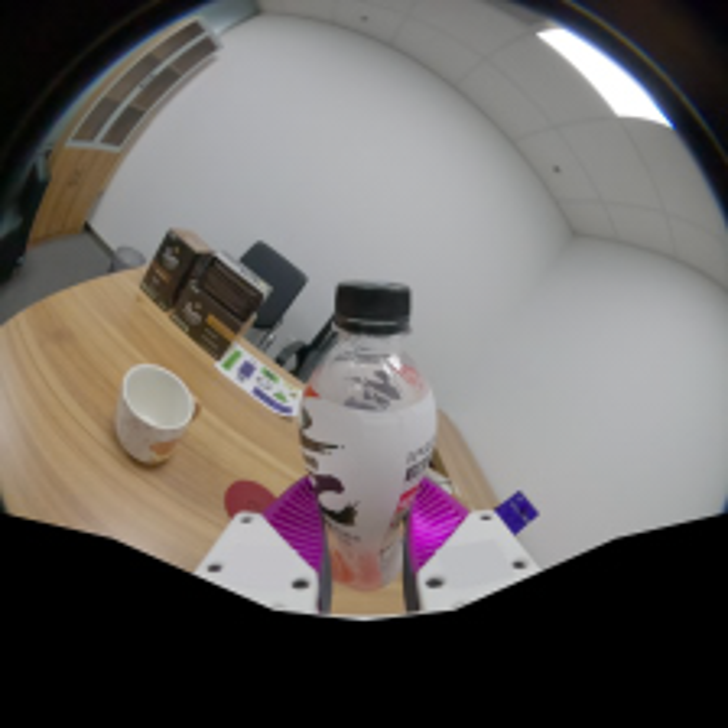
Prompt: i need the depth for the point at column 144, row 505
Use a full sentence.
Response: From the viewpoint of this photo, the point at column 144, row 505 is 20 centimetres away.

Prompt: i need the depth for the point at column 498, row 147
Use a full sentence.
Response: From the viewpoint of this photo, the point at column 498, row 147 is 138 centimetres away.

Prompt: i need the depth for the point at column 508, row 339
Use a full sentence.
Response: From the viewpoint of this photo, the point at column 508, row 339 is 181 centimetres away.

